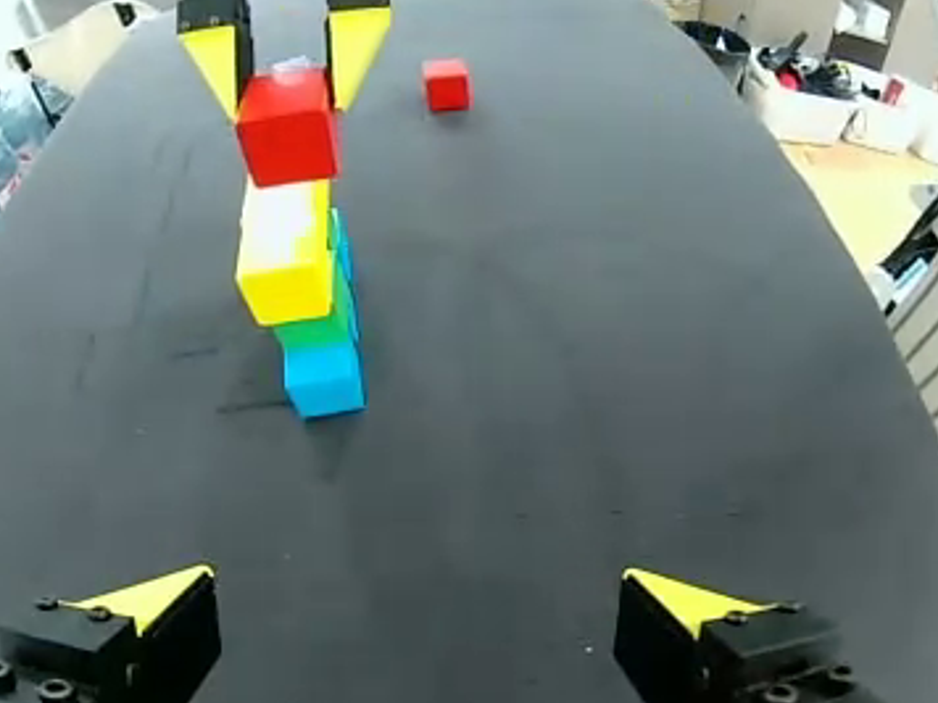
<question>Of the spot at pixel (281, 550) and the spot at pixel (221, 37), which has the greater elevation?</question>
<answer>the spot at pixel (221, 37)</answer>
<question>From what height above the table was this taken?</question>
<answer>229mm</answer>
